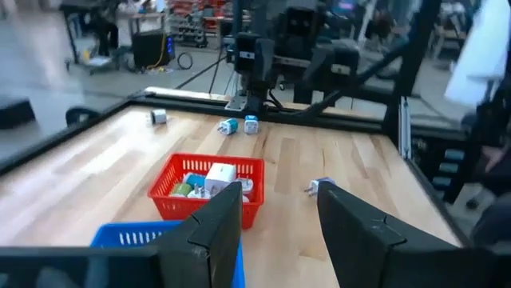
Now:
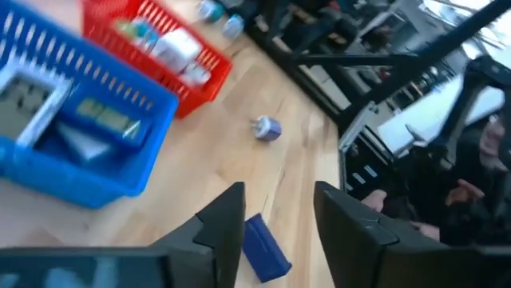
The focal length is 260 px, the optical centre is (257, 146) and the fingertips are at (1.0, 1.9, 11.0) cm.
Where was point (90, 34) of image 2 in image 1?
[164, 212]
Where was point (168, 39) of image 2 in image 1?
[210, 177]
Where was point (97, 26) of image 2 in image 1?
[165, 201]
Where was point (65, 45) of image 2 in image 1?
[154, 232]
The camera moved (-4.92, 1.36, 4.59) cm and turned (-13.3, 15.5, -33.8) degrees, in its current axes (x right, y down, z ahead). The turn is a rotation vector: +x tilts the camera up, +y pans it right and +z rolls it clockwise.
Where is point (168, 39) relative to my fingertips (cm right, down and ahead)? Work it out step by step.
Same point in image 1: (210, 177)
Lens distortion: small
Corrected for the turn = (210, 177) rotated by (13.3, -15.5, 33.8) degrees = (142, 63)
Parallax in x = 142 - 168 = -26 px
Pixels from centre = 142 - 257 = -115 px
Depth = (focal length · move right - pixels from centre · move ahead) / parallax = (260 · (-4.92) - (-115) · 4.59) / (-26) = (-1279.2 - (-527.85)) / (-26) = -751.35 / (-26) = 28.9 cm
Right of the camera ≈ -10.1 cm
Down from the camera ≈ -12.0 cm
Offset = (right, down, depth) - fingertips = (-10.1, -12.0, 28.9) - (1.0, 1.9, 11.0) = (-11.1, -13.9, 17.9) cm
Is that point where the fingertips would close? no
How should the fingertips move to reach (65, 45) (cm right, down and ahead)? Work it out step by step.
Same point in image 1: (154, 232)
Lens distortion: small
Corrected for the turn = (154, 232) rotated by (13.3, -15.5, 33.8) degrees = (48, 77)
Parallax in y = 77 - 45 = 32 px
Pixels from centre = 77 - 146 = -69 px
Depth = (focal length · move down - pixels from centre · move ahead) / parallax = (260 · 1.36 - (-69) · 4.59) / 32 = (353.6 - (-316.71)) / 32 = 670.31 / 32 = 20.9 cm
Right of the camera ≈ -15.7 cm
Down from the camera ≈ -8.3 cm
Offset = (right, down, depth) - fingertips = (-15.7, -8.3, 20.9) - (1.0, 1.9, 11.0) = (-16.7, -10.2, 9.9) cm
Is that point where the fingertips would close? no
